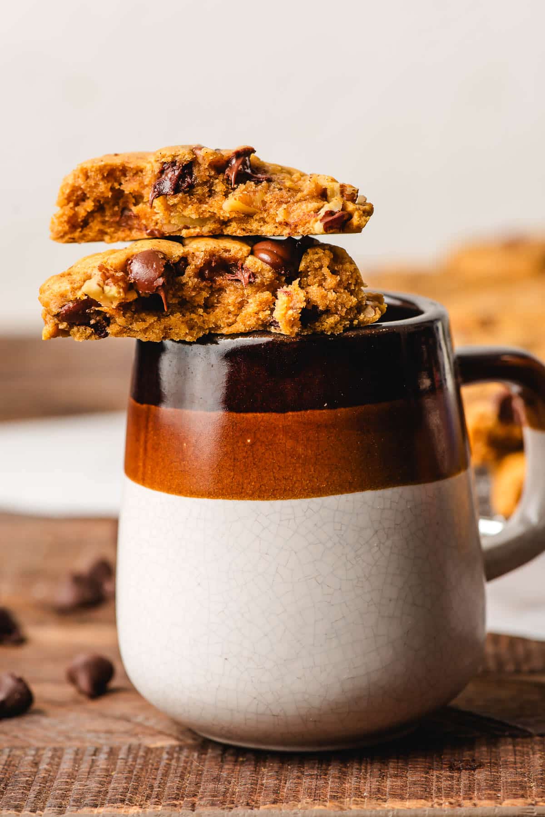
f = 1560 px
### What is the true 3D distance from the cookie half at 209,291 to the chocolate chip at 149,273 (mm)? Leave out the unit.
17

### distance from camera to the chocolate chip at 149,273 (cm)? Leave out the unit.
36.6

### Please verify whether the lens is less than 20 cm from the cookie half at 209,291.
no

